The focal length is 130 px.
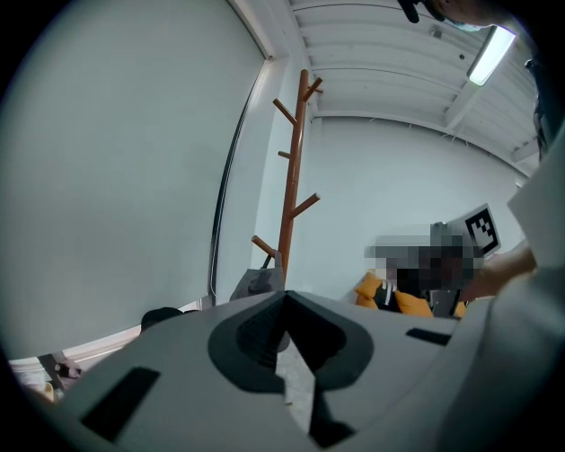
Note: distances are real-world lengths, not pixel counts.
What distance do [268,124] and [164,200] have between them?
2.138 feet

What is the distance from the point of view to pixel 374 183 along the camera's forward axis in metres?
1.354

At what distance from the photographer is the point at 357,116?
1.376 meters

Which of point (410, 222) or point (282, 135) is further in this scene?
point (410, 222)

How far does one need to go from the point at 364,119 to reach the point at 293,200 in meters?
2.047

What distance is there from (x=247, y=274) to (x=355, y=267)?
4.771ft

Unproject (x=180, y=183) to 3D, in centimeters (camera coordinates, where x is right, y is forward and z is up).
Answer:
(-43.4, 48.9, 18.2)

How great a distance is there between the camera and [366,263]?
1.345 m

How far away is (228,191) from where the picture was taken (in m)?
0.738

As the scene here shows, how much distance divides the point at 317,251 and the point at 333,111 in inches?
71.86

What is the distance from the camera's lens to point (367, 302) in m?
1.027

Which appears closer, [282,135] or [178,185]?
[178,185]

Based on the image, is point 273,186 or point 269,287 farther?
point 273,186

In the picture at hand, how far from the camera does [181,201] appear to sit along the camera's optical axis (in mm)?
511

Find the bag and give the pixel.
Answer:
[162, 316]

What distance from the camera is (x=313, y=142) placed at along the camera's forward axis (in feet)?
5.122

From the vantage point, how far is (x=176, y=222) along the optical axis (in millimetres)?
500

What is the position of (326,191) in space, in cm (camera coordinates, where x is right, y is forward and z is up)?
(51.5, 152.0, 40.2)
